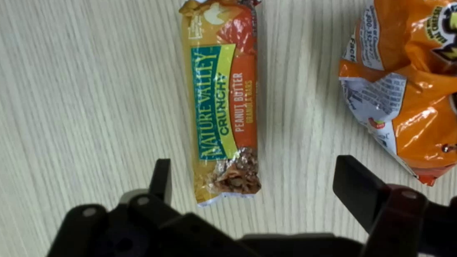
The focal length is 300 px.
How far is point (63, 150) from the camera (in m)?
0.211
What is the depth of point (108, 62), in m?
0.195
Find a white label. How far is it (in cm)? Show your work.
Pixel: (369, 25)
Edge pixels: (367, 6), (372, 68)
Apparent size = √((372 − 367)² + (68 − 6)²) = 62 px
Physical size ≈ 3.2 cm
Depth = focal length × physical size / apparent size = 300 × 3.2 / 62 = 15.5 cm
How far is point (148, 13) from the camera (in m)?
0.187
